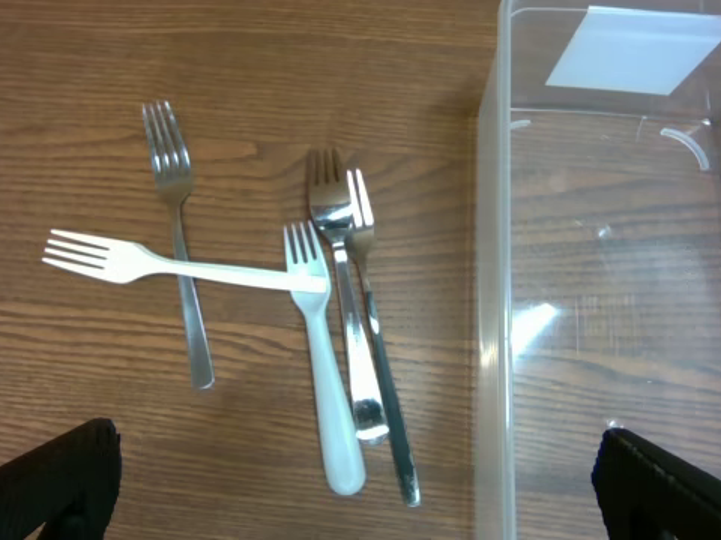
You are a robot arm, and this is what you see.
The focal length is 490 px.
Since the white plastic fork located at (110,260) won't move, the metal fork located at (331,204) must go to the left in the image to meet it.
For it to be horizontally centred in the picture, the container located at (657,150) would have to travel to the left.
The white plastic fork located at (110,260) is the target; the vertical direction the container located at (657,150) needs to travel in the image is down.
